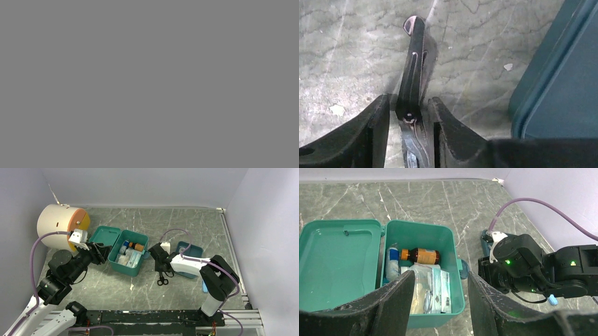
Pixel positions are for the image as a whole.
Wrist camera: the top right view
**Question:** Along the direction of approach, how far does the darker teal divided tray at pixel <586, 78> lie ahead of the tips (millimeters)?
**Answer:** Approx. 6 mm.

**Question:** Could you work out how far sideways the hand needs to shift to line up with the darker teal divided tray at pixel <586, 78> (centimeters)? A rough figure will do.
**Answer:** 9 cm to the right.

